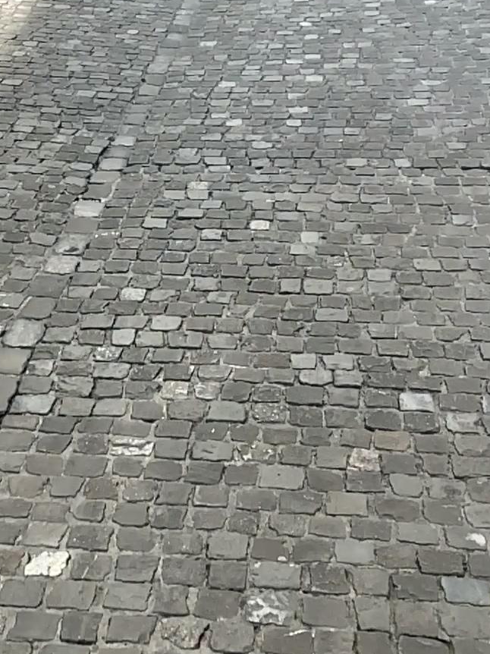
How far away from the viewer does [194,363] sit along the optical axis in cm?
347

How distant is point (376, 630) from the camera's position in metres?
2.42

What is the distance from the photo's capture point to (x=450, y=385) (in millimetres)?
3367

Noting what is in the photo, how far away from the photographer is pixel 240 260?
4095 mm

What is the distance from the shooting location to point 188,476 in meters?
2.94

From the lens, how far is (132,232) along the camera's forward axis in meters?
4.30

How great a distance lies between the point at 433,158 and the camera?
4972mm

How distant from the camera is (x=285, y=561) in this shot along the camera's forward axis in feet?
8.61

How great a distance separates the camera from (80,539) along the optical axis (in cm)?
268
